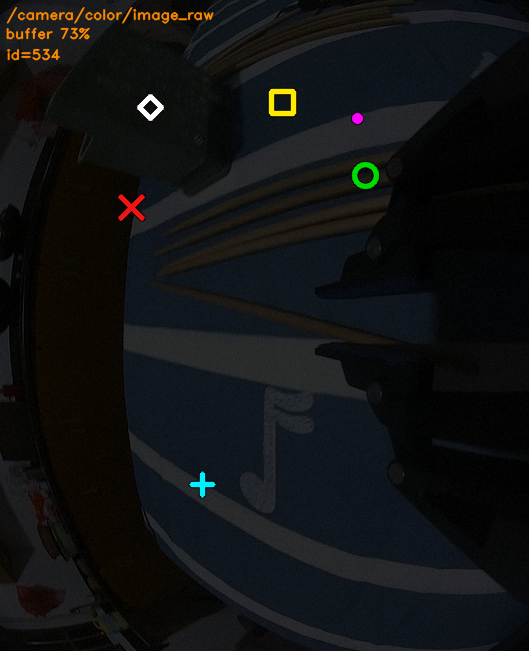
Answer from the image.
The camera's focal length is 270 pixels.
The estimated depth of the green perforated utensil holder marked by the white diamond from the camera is 119 millimeters.
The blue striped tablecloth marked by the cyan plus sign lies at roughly 197 millimeters from the camera.
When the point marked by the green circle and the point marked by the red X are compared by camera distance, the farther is the point marked by the red X.
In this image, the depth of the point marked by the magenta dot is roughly 115 millimeters.
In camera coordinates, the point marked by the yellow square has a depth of 147 millimeters.
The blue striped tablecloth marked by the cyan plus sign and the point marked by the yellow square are 315 millimeters apart.
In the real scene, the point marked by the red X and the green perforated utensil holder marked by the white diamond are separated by 1356 millimeters, point to point.
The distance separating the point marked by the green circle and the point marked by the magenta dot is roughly 44 millimeters.
